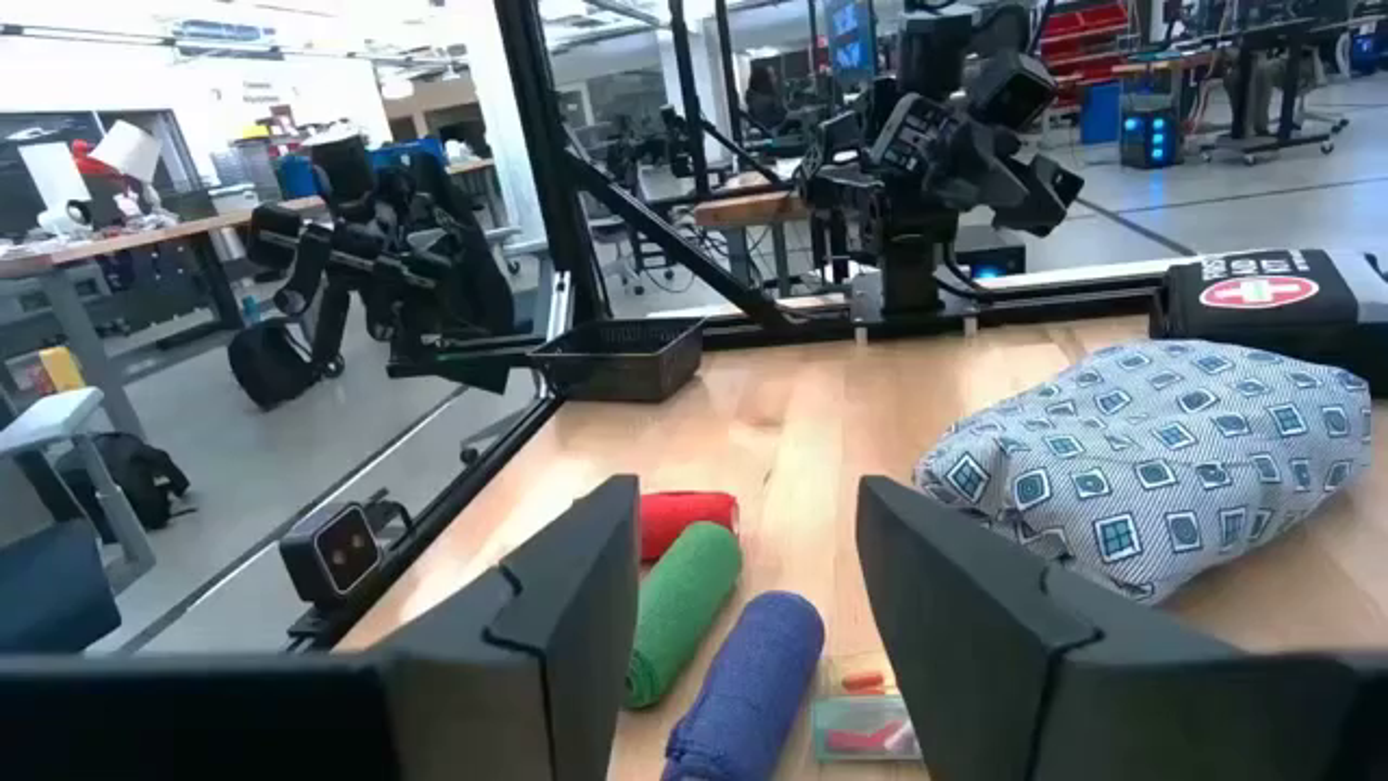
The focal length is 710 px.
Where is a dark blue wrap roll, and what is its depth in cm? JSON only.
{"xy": [729, 734], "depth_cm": 26.0}
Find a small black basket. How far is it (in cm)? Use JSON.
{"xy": [619, 359], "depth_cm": 66.2}
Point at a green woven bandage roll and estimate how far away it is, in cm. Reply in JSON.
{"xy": [686, 586], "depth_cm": 34.5}
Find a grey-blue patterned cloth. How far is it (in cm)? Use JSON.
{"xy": [1159, 458], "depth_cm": 33.1}
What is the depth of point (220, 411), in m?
4.051
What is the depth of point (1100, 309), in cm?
67.6
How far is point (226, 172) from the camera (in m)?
3.740
